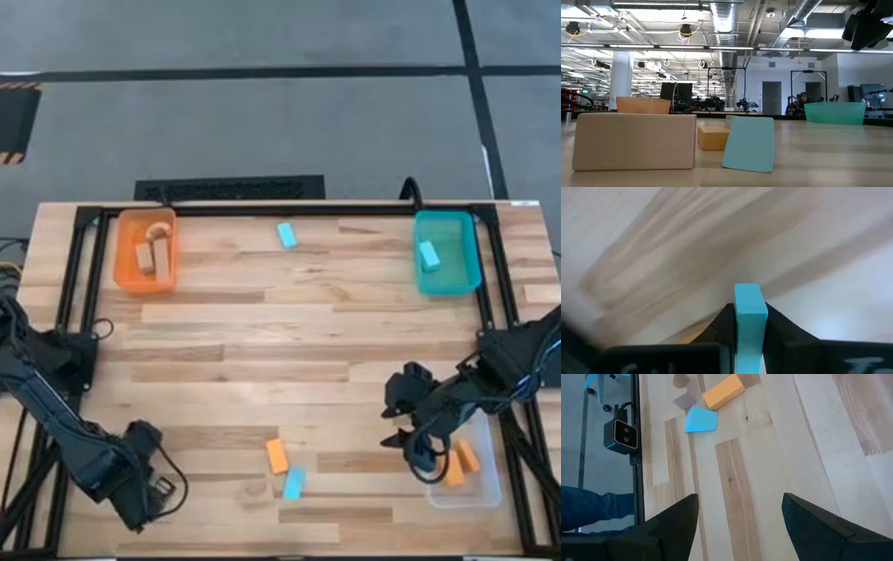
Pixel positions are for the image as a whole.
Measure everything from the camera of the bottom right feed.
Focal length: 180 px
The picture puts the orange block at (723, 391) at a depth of 10.9 inches.
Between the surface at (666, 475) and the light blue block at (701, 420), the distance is 4.2 inches.
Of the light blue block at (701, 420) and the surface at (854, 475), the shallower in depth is the surface at (854, 475).
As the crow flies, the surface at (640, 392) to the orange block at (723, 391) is 7.7 inches.
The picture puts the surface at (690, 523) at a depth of 3.4 inches.
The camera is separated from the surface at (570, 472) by 68.3 inches.
